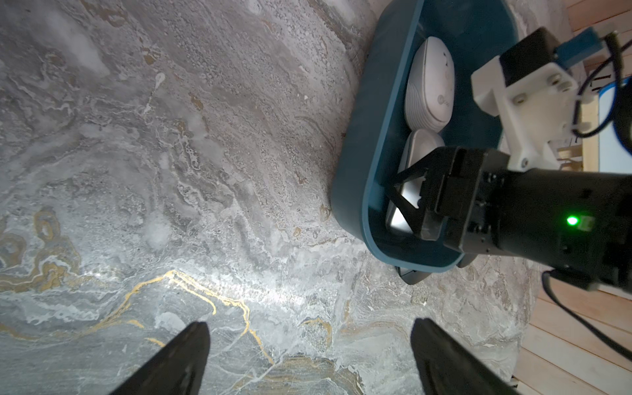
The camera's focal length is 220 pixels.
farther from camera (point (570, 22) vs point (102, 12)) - point (570, 22)
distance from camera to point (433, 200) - 15.8 cm
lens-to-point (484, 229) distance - 14.3 cm
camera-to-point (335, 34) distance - 19.7 cm
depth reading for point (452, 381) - 6.9 cm
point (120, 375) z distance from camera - 15.9 cm
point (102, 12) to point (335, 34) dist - 16.3 cm
